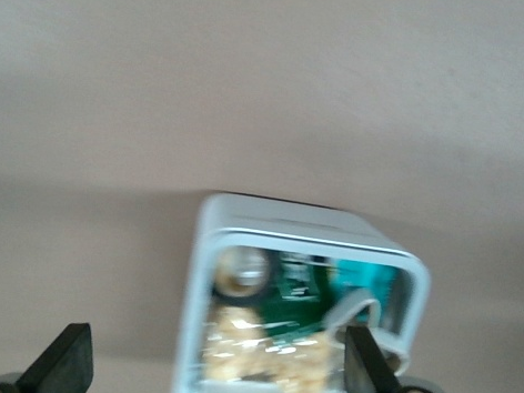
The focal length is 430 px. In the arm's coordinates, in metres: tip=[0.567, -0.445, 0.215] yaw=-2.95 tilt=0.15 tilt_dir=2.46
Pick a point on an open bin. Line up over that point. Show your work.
Open bin: at (220, 252)
Going straight down, the gripper lands at: (212, 261)
Offset right in the image ≈ 0.005 m
Offset up in the image ≈ 0.005 m
Image right, in the arm's axes = (cos(yaw), sin(yaw)) = (cos(-2.95), sin(-2.95)) = (-0.982, -0.190)
Image up, in the arm's axes = (-sin(yaw), cos(yaw)) = (0.190, -0.982)
Move = offset right × image right + offset up × image up = 0.005 × (-0.982, -0.190) + 0.005 × (0.190, -0.982) = (-0.004, -0.006) m
Target = tip + move = (0.567, -0.445) + (-0.004, -0.006) = (0.563, -0.451) m
Length of the move = √((-0.004)² + (-0.006)²) = 0.007 m
Lined up to begin with (within 0.02 m)? 0.007 < 0.02, so yes
